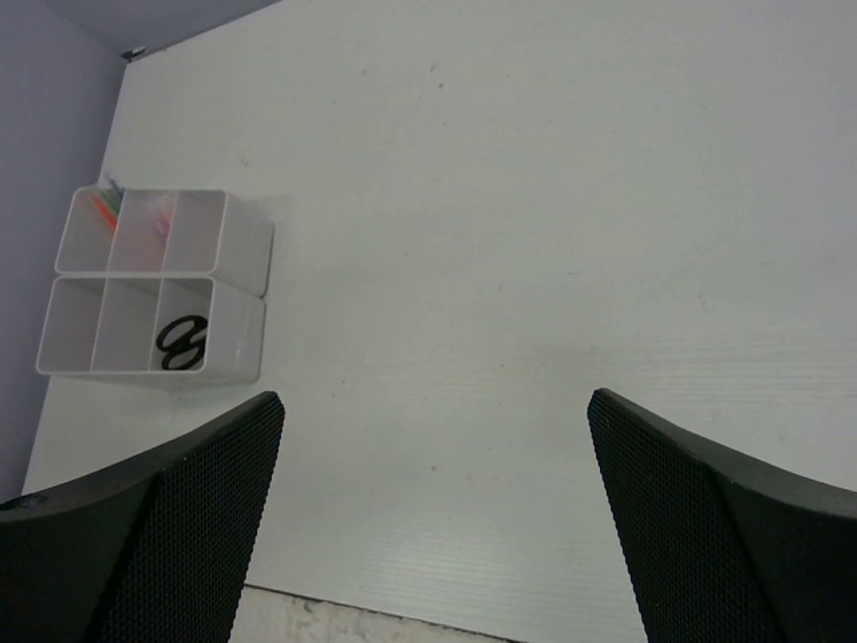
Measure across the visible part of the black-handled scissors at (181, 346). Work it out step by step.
Actual size ≈ 5.2 cm
Edge pixels: (181, 318), (181, 370)
Size in the image = 370 - 318 = 52 px
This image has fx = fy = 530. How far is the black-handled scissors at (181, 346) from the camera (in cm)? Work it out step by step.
Depth = focal length × actual size / size in the image = 530 × 5.2 / 52 = 53.0 cm
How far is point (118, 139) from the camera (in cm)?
78.5
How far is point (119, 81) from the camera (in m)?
0.866
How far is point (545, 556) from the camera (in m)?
0.381
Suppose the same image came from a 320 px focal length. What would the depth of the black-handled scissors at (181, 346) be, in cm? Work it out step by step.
Depth = focal length × actual size / size in the image = 320 × 5.2 / 52 = 32.0 cm
